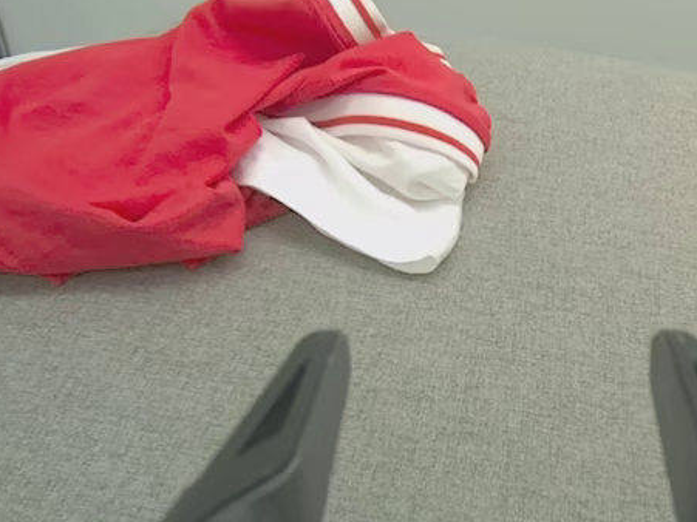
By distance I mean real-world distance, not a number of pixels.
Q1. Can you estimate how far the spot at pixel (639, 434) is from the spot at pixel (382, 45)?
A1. About 19.1 cm.

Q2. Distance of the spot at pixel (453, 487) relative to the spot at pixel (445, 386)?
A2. It's about 3.8 cm.

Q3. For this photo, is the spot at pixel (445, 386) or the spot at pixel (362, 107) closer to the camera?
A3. The spot at pixel (445, 386), it seems.

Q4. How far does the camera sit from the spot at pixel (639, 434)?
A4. I'd say 23.4 cm.

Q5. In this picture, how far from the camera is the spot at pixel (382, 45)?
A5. 32.5 cm.

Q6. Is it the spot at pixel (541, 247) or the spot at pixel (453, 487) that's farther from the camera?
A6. The spot at pixel (541, 247).

